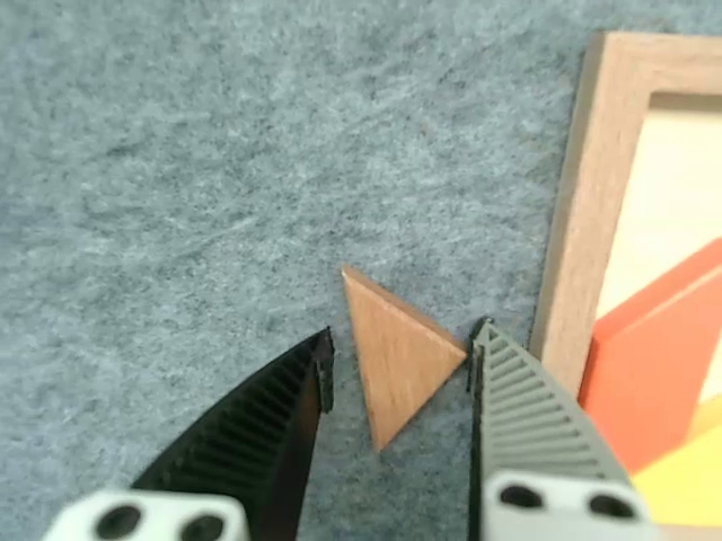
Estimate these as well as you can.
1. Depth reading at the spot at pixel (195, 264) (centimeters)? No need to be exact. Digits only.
12
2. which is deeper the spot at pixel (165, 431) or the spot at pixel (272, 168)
spot at pixel (165, 431)
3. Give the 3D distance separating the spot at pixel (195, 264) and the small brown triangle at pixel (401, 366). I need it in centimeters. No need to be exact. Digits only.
5
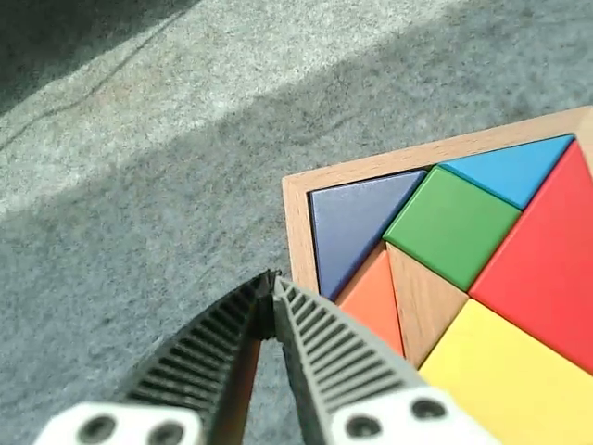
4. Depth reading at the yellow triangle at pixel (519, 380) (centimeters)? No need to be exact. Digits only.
13
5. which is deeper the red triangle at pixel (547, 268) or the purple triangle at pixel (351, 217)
purple triangle
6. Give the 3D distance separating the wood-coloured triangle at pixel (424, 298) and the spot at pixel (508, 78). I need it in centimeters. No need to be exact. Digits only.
10
